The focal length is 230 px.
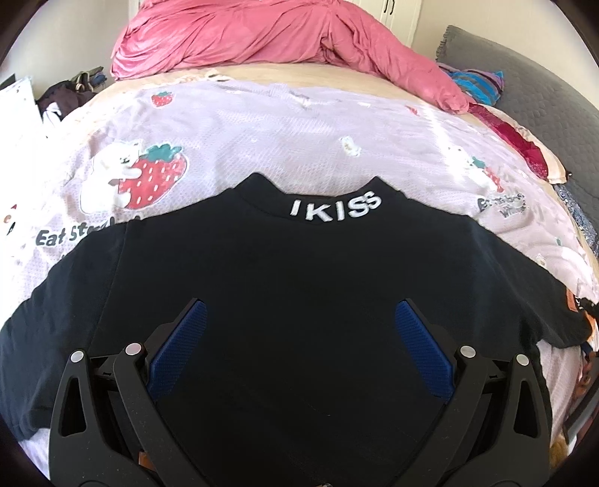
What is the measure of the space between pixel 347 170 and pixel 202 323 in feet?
0.72

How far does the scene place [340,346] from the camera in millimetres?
134

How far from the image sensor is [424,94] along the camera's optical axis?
0.66m

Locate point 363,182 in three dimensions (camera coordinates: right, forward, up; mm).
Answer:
(72, 246, 62)

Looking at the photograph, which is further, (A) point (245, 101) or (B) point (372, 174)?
(A) point (245, 101)

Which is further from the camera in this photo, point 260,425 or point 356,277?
point 356,277

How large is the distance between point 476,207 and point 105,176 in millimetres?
496

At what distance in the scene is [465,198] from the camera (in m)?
0.26

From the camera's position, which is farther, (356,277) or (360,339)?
(356,277)

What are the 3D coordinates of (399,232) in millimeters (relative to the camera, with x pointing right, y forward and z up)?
(92, 199, 5)

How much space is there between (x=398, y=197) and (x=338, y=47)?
96.8cm

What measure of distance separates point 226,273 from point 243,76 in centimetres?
64.0

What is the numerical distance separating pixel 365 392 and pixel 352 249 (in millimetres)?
109

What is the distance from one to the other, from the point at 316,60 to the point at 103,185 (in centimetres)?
101.4

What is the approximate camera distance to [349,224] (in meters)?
0.20

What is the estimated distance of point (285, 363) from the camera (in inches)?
4.86

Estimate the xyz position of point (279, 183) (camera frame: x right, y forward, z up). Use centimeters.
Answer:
(-2.0, 23.0, 5.6)

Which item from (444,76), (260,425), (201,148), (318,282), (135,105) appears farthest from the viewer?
(444,76)

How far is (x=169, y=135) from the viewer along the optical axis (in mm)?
271

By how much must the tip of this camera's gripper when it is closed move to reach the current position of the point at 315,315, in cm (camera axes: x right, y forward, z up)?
(1.1, 1.5, -1.6)

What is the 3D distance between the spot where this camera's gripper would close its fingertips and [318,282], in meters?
0.03

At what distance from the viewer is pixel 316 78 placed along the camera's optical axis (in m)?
0.60

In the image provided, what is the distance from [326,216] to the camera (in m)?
0.20

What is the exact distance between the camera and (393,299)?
158 mm

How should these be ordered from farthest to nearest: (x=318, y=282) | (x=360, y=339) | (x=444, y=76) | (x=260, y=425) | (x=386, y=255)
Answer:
(x=444, y=76), (x=386, y=255), (x=318, y=282), (x=360, y=339), (x=260, y=425)

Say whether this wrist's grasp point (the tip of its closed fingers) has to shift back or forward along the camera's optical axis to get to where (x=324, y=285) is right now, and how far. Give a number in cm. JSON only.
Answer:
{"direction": "forward", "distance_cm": 3.0}

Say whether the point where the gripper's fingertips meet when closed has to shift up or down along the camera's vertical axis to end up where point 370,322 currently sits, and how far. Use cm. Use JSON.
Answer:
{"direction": "down", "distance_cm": 2.2}
